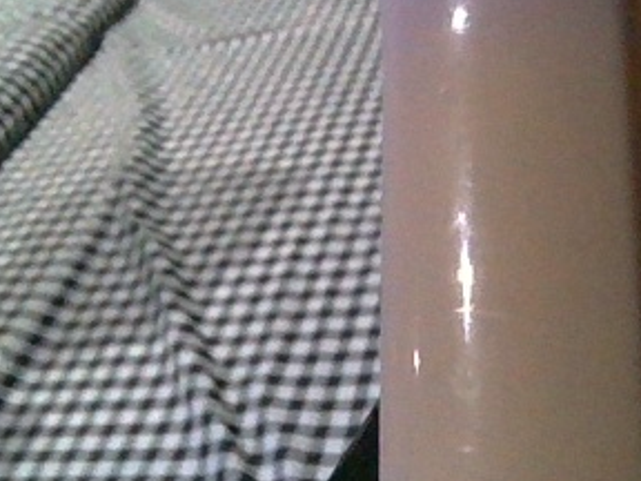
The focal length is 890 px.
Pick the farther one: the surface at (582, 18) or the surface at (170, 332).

The surface at (170, 332).

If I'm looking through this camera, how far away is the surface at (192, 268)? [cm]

About 79.2 centimeters.

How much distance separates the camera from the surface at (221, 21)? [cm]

About 124.5 centimeters.

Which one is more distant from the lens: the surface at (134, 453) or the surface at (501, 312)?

The surface at (134, 453).

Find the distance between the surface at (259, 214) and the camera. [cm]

About 82.7 centimeters.

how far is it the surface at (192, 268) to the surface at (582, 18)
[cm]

About 73.3 centimeters.

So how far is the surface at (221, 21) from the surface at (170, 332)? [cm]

About 63.5 centimeters.

